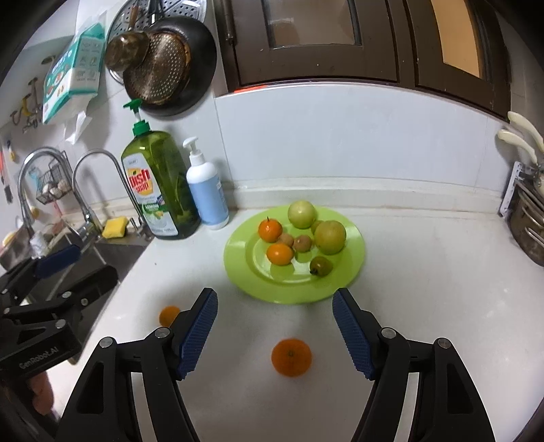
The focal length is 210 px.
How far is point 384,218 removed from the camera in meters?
0.382

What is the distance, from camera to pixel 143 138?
29.3 centimetres

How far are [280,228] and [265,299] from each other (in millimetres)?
134

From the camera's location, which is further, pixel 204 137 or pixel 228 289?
pixel 204 137

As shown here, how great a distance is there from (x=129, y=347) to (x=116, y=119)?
1.869 feet

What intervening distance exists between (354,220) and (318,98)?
0.787ft

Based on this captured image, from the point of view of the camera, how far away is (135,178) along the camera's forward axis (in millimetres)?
318

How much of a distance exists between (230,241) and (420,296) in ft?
1.033

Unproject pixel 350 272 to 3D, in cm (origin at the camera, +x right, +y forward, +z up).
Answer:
(10.3, 26.9, -5.3)

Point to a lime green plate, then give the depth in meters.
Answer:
[350,272], 0.271 meters

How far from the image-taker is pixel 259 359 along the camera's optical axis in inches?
8.27

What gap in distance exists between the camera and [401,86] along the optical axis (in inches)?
11.81

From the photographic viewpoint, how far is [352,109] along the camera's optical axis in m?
0.311

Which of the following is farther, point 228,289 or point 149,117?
point 149,117

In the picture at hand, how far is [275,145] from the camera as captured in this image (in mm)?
382

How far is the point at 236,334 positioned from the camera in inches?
9.43

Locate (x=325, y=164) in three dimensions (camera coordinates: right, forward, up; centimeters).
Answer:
(10.1, 39.0, 13.7)

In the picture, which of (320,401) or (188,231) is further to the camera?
(188,231)
